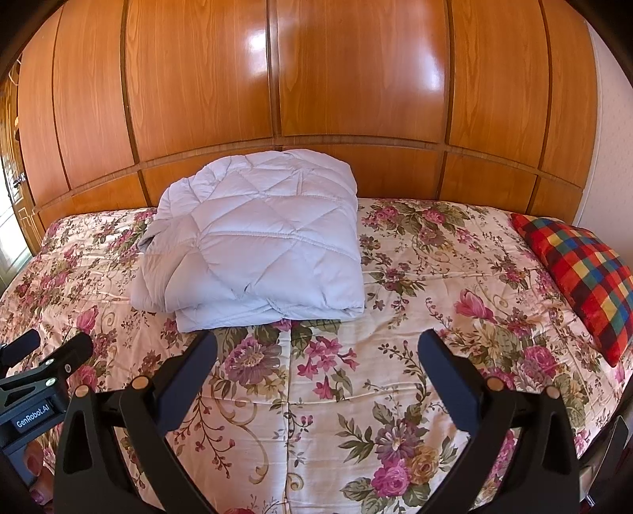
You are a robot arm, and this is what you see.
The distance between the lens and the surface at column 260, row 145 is five hundred one millimetres.
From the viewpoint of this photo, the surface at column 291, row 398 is two hundred two millimetres away.
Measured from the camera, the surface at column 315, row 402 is one hundred ninety-nine millimetres away.
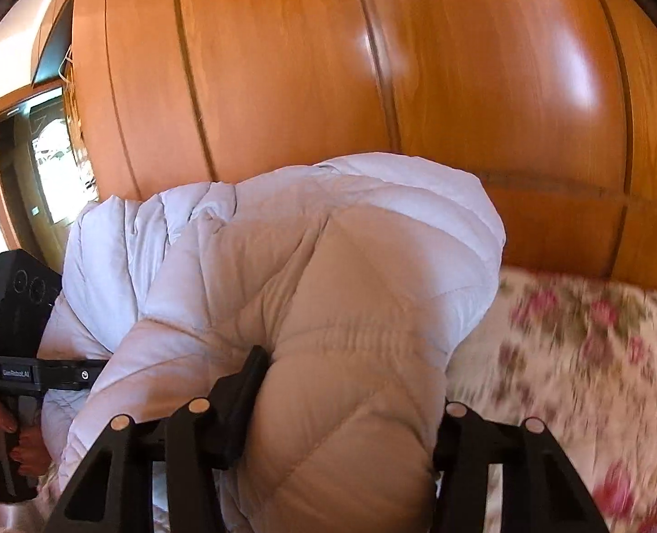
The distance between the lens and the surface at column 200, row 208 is two hundred millimetres.
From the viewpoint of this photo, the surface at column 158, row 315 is one hundred twenty-five millimetres away.
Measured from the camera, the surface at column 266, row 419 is seventy-seven millimetres away.
